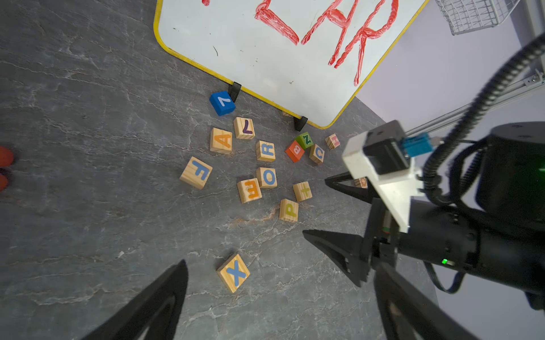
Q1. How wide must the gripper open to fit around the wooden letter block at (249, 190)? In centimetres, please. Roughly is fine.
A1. I'd estimate 3 centimeters.

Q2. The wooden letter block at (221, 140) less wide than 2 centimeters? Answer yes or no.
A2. no

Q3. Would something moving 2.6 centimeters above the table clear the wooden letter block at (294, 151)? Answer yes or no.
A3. yes

